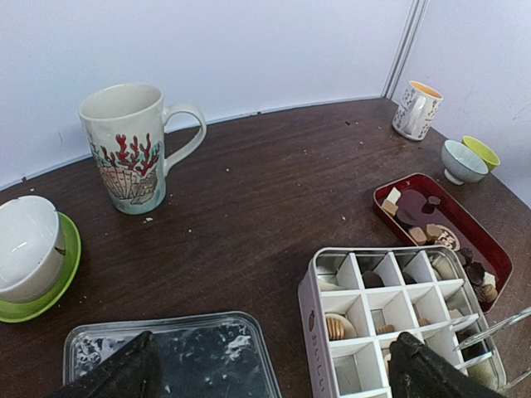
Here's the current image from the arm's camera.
### After a vertical cut through the gripper's center, which piece, right or left, should I keep to get rid of the patterned mug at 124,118?
A: left
B: right
B

### If a right-to-left scan line sweeps across the photo, does it pass the gripper after or before the patterned mug?
A: after
B: before
B

### Suppose the image is cut down the middle and the two halves trade places. Would the white divided box at 347,369 then sit in the right-hand half?
A: yes
B: no
B

